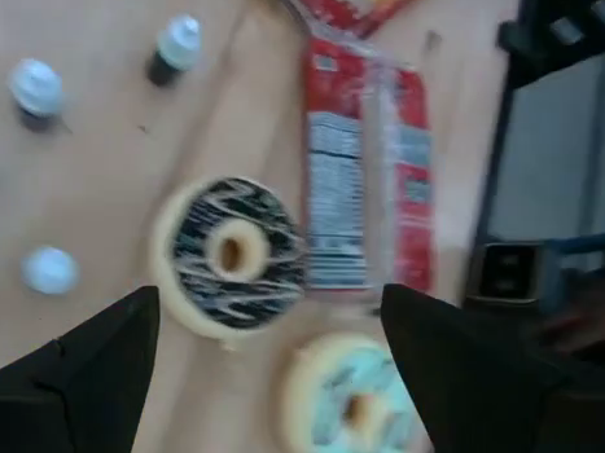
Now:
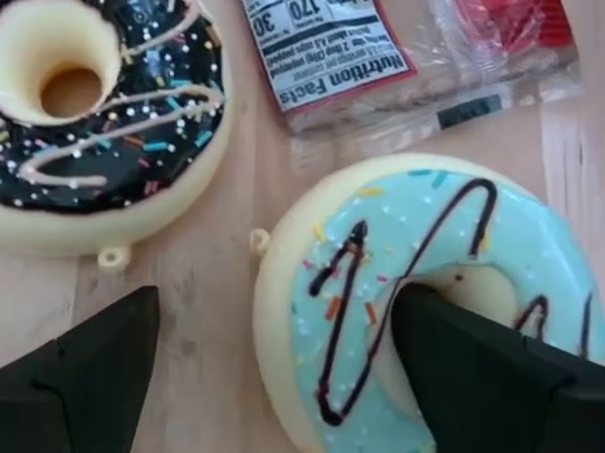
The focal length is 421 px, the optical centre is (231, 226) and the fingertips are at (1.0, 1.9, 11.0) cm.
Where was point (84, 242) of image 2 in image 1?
[224, 337]
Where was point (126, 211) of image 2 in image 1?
[248, 330]
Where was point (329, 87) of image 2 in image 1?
[332, 284]
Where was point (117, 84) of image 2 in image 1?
[262, 273]
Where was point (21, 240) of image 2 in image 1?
[199, 328]
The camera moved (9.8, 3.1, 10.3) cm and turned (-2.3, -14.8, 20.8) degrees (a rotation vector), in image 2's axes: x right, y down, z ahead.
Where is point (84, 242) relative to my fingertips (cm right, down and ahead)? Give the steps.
In image 1: (224, 337)
Lens distortion: small
Corrected for the turn = (224, 337) rotated by (2.3, 14.8, -20.8) degrees = (371, 299)
Parallax in x = 371 − 84 = 287 px
Pixels from centre = 371 − 231 = 140 px
Depth = (focal length × move right − pixels from centre × move ahead) / parallax = (421 × 9.8 − 140 × 10.3) / 287 = (4125.8 − 1442) / 287 = 2683.8 / 287 = 9.4 cm
Right of the camera = (x − centre x) × depth / focal length = (84 − 231) × 9.4 / 421 = -3.3 cm
Down from the camera = (y − centre y) × depth / focal length = (242 − 226) × 9.4 / 421 = 0.4 cm
From the fingertips = (right, down, depth) − fingertips = (-3.3, 0.4, 9.4) − (1.0, 1.9, 11.0) = (-4.3, -1.5, -1.6) cm
Would the fingertips close on that exact spot? no
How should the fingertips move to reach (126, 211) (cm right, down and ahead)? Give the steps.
In image 1: (248, 330)
Lens distortion: small
Corrected for the turn = (248, 330) rotated by (2.3, 14.8, -20.8) degrees = (393, 284)
Parallax in x = 393 − 126 = 267 px
Pixels from centre = 393 − 231 = 162 px
Depth = (focal length × move right − pixels from centre × move ahead) / parallax = (421 × 9.8 − 162 × 10.3) / 267 = (4125.8 − 1668.6) / 267 = 2457.2 / 267 = 9.2 cm
Right of the camera = (x − centre x) × depth / focal length = (126 − 231) × 9.2 / 421 = -2.3 cm
Down from the camera = (y − centre y) × depth / focal length = (211 − 226) × 9.2 / 421 = -0.3 cm
From the fingertips = (right, down, depth) − fingertips = (-2.3, -0.3, 9.2) − (1.0, 1.9, 11.0) = (-3.3, -2.2, -1.8) cm
Would the fingertips close on that exact spot? no
